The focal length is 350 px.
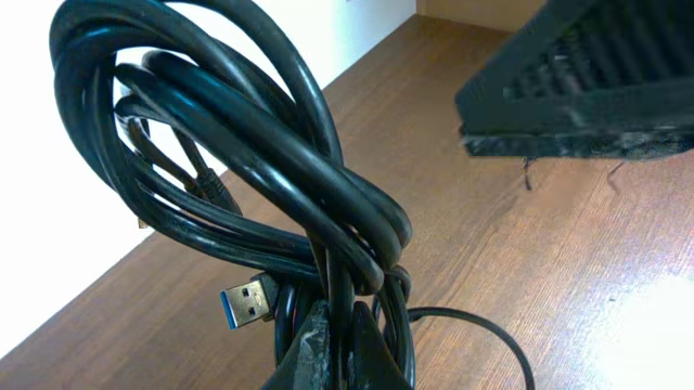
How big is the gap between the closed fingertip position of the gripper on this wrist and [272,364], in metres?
0.351

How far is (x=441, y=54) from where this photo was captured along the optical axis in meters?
0.732

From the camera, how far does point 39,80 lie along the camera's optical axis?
1.216ft

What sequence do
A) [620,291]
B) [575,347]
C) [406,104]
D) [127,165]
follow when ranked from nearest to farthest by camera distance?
[127,165], [575,347], [620,291], [406,104]

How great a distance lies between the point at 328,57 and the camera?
2.276 ft

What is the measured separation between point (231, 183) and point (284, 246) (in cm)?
50.7

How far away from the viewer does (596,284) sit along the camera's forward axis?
1.291 ft

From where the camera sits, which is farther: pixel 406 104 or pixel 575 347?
pixel 406 104

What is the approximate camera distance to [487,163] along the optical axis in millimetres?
531

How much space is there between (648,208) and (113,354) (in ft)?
2.289

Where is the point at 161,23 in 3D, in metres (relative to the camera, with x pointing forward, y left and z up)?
(0.068, 0.036, 0.034)

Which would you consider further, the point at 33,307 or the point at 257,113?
the point at 33,307

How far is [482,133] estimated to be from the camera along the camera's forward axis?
12.1 centimetres

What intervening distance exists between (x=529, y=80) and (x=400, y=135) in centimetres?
49.5

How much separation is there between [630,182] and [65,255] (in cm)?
76.2

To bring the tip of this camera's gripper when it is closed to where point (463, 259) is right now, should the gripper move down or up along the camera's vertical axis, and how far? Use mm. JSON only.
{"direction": "down", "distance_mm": 46}

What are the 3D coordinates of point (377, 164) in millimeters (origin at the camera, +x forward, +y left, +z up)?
(566, -48, 51)

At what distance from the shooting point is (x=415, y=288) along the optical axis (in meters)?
0.426

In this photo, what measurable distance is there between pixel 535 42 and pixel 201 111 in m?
0.099

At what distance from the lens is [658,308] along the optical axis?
1.209ft

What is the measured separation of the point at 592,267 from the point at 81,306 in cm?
66.5

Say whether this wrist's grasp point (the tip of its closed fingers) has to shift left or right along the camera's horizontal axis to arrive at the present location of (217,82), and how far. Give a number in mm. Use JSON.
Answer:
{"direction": "left", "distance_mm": 26}

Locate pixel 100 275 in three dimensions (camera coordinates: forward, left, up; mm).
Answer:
(513, 364, -117)

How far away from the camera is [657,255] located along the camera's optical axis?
0.403 metres

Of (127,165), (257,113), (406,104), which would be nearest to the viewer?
(257,113)

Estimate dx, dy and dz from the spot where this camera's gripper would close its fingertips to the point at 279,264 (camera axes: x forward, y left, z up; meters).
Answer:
(0.019, 0.021, 0.011)

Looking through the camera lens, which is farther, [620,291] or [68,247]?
[68,247]
